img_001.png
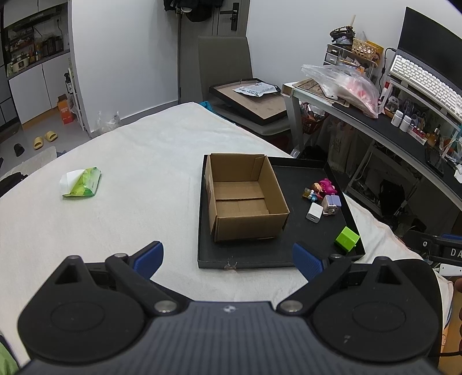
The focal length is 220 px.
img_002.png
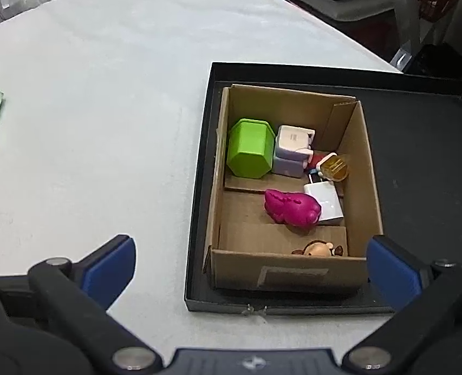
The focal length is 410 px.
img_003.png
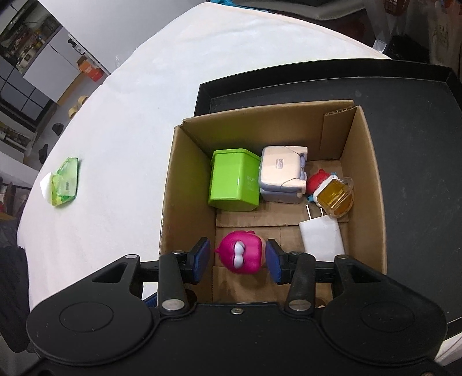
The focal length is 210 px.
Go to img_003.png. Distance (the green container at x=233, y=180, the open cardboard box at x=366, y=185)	4.4 inches.
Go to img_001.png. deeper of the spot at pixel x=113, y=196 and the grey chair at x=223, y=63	The grey chair at x=223, y=63.
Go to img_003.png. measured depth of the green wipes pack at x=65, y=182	13.9 inches.
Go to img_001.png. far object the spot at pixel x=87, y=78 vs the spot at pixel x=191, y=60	The spot at pixel x=191, y=60.
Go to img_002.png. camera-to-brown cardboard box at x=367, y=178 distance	15.0 inches.
